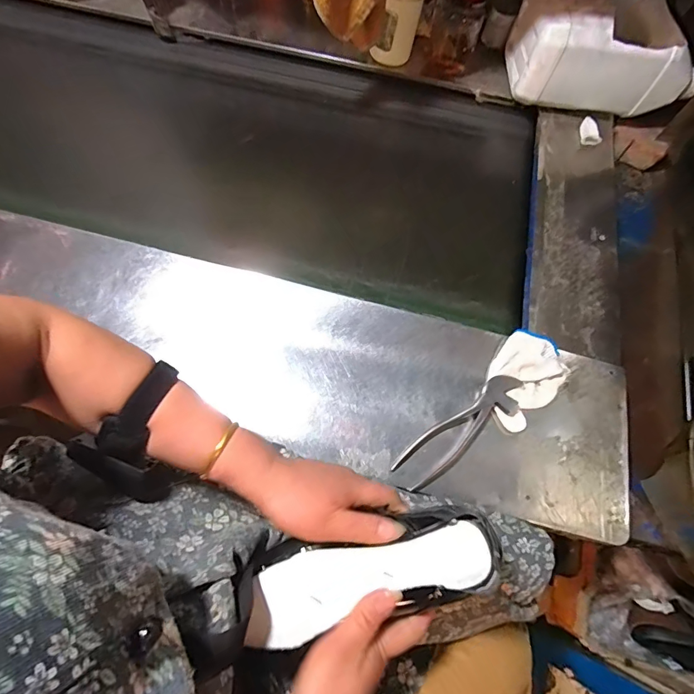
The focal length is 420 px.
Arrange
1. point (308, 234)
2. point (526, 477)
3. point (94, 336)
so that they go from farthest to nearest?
point (308, 234) > point (526, 477) > point (94, 336)

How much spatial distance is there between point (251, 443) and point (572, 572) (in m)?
0.838

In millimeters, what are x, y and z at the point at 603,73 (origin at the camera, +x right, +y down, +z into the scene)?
(414, -442, 689)

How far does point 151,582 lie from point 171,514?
0.133 metres

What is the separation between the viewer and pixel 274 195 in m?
0.676

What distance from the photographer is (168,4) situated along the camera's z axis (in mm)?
780

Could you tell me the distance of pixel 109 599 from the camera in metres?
0.220

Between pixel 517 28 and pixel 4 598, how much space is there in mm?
1005

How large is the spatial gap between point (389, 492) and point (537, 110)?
73.7 centimetres

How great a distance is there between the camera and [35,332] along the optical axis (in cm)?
29.3

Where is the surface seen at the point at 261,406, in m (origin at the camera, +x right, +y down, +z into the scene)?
(-0.106, 0.074, 0.522)

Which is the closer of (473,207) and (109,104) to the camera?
(473,207)

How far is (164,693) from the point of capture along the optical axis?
0.711 feet

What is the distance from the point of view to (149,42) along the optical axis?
0.782 metres

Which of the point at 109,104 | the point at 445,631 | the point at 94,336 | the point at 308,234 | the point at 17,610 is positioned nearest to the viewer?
the point at 17,610

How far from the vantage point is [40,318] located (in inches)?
11.89

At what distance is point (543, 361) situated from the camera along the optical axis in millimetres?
541

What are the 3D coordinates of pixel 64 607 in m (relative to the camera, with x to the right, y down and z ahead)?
(-0.127, 0.117, 0.188)

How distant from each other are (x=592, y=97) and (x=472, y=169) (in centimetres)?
24.3

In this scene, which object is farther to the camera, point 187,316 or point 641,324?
point 641,324

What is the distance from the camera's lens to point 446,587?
347 millimetres

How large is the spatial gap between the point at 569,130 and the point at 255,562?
82.4cm

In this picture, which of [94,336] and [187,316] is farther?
[187,316]
